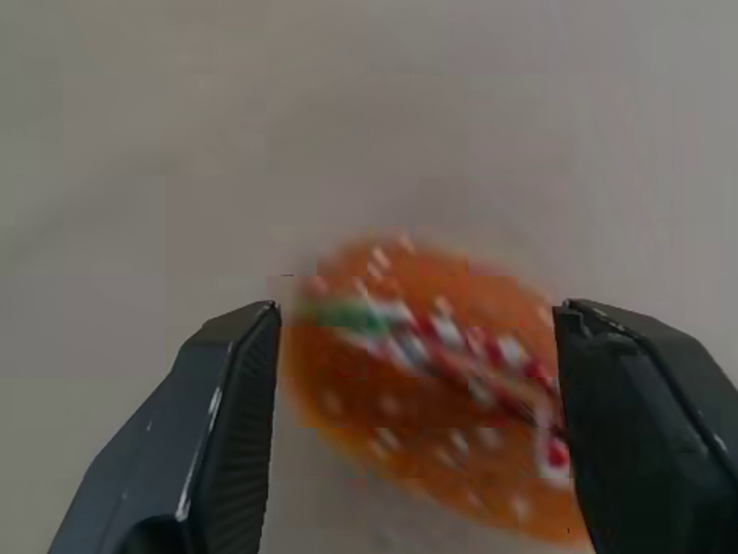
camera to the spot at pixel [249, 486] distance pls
7.5 cm

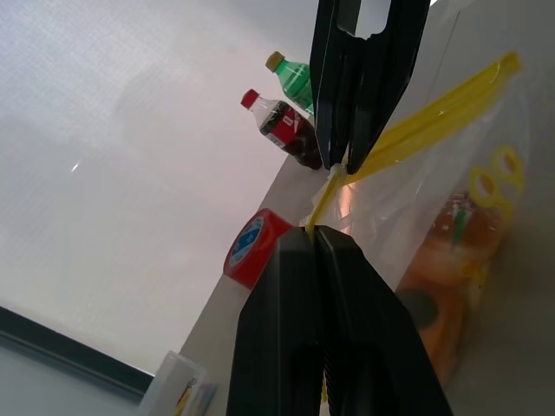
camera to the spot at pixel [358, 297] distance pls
6.5 cm

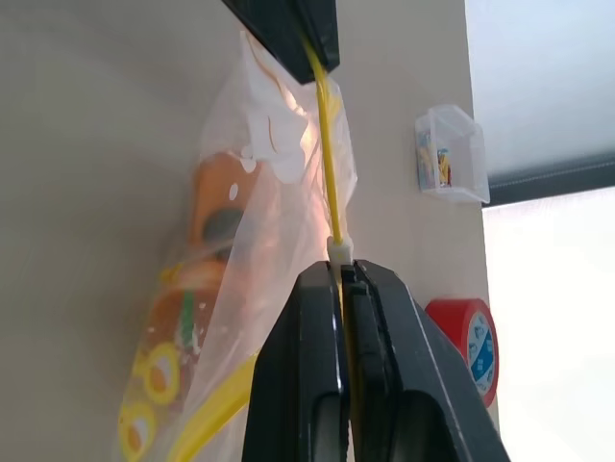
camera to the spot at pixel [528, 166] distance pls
81.8 cm

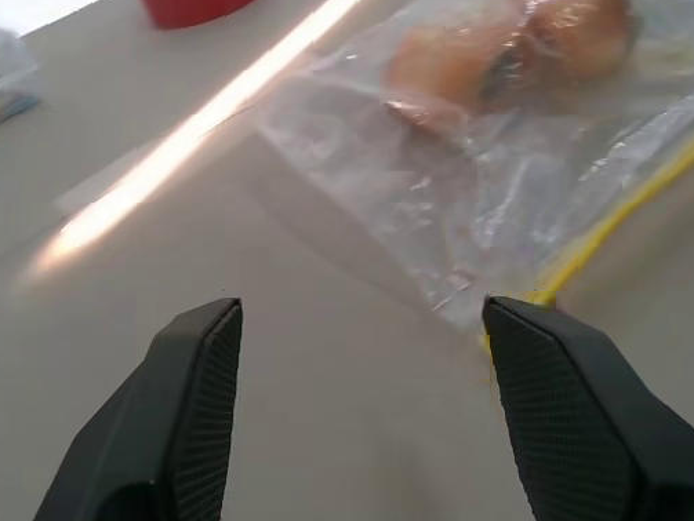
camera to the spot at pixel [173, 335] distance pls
7.9 cm

